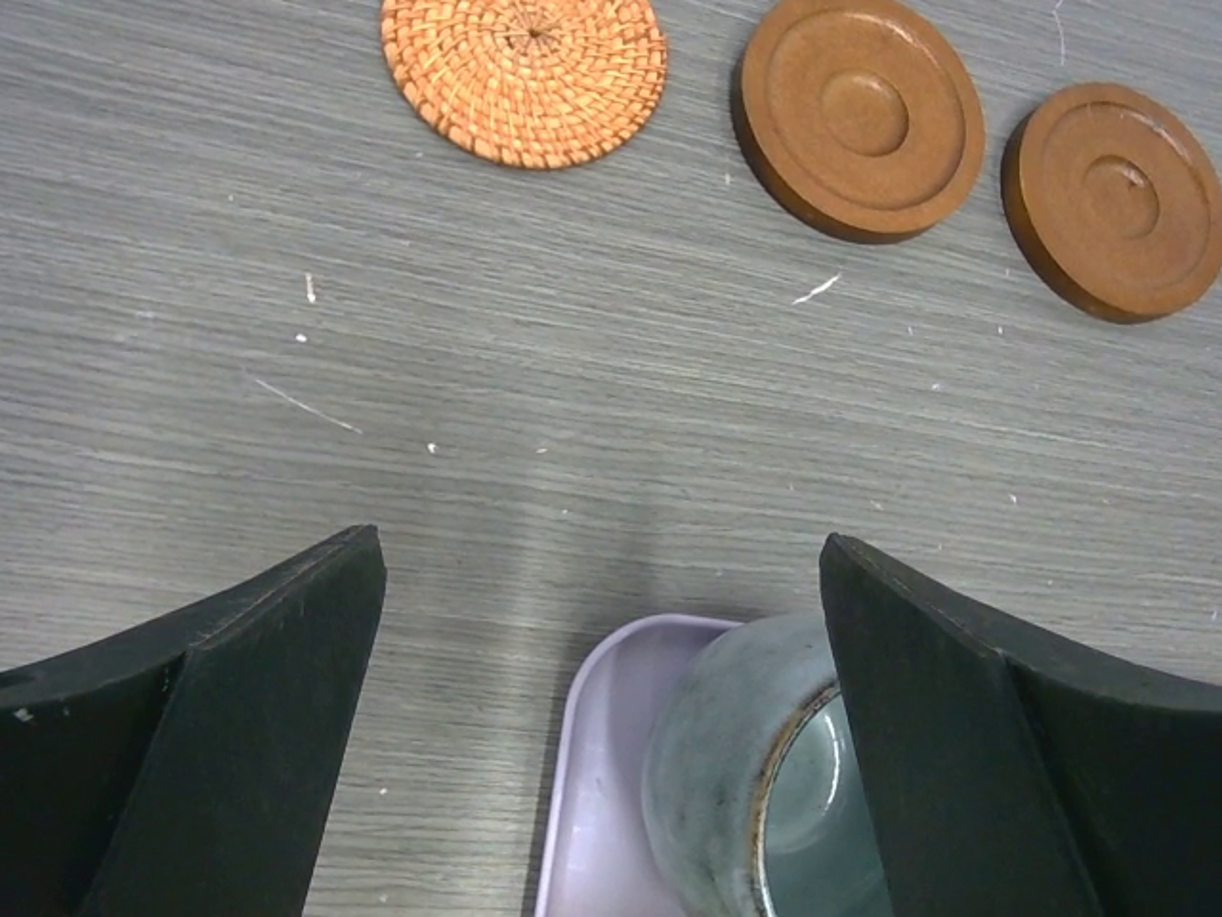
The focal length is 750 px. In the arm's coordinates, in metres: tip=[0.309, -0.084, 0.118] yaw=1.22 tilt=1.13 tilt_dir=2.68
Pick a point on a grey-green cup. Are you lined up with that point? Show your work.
Grey-green cup: at (736, 767)
Where the gripper would land, going straight down: (529, 585)
Gap right in the picture ≈ 0.038 m
Gap up in the picture ≈ -0.046 m
Picture right, in the arm's axes = (cos(yaw), sin(yaw)) = (cos(1.22), sin(1.22)) = (0.344, 0.939)
Picture up, in the arm's axes = (-sin(yaw), cos(yaw)) = (-0.939, 0.344)
Move = gap right · picture right + gap up · picture up = 0.038 · (0.344, 0.939) + (-0.046) · (-0.939, 0.344) = (0.056, 0.020) m
Goal = tip + move = (0.309, -0.084) + (0.056, 0.020) = (0.365, -0.064) m
Distance to move = √(0.056² + 0.020²) = 0.059 m
Lined up (within 0.02 m)? 0.059 ≥ 0.02, so no
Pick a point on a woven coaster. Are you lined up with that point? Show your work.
Woven coaster: at (526, 65)
Where the gripper would land, going straight down: (529, 585)
Gap right in the picture ≈ -0.010 m
Gap up in the picture ≈ 0.189 m
Picture right, in the arm's axes = (cos(yaw), sin(yaw)) = (cos(1.22), sin(1.22)) = (0.344, 0.939)
Picture up, in the arm's axes = (-sin(yaw), cos(yaw)) = (-0.939, 0.344)
Move = gap right · picture right + gap up · picture up = -0.010 · (0.344, 0.939) + 0.189 · (-0.939, 0.344) = (-0.181, 0.056) m
Goal = tip + move = (0.309, -0.084) + (-0.181, 0.056) = (0.128, -0.028) m
Distance to move = √((-0.181)² + 0.056²) = 0.189 m
Lined up (within 0.02 m)? 0.189 ≥ 0.02, so no
